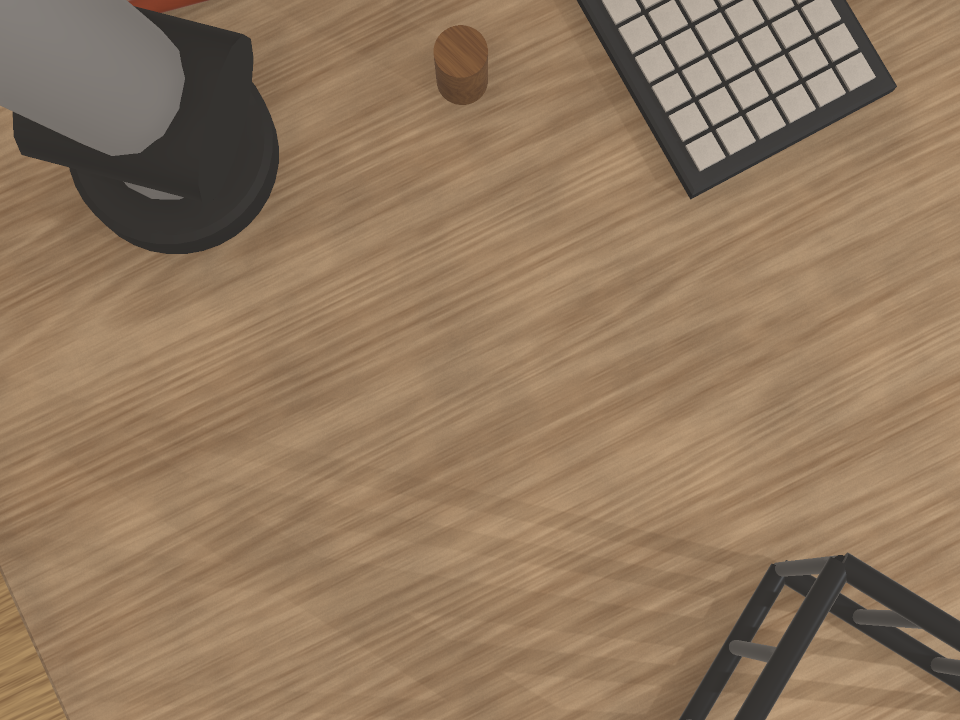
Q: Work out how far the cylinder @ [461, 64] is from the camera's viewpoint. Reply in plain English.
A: The depth at the cylinder @ [461, 64] is 90.1 centimeters.
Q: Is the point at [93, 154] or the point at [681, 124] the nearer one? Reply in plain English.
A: In this photo, of the point at [93, 154] and the point at [681, 124], the one closer to the camera is the point at [93, 154].
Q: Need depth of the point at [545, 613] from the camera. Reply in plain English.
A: Along the camera's viewing axis, the point at [545, 613] is 91.1 centimeters out.
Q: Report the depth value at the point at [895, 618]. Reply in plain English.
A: The image puts the point at [895, 618] at a depth of 80.2 centimeters.
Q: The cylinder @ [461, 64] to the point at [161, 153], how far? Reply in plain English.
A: The distance separating the cylinder @ [461, 64] and the point at [161, 153] is roughly 18.4 centimeters.
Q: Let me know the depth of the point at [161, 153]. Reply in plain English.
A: The camera sees the point at [161, 153] at a depth of 79.7 centimeters.
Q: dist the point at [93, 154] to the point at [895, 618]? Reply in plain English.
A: The estimated distance from the point at [895, 618] to the point at [93, 154] is 44.0 centimeters.
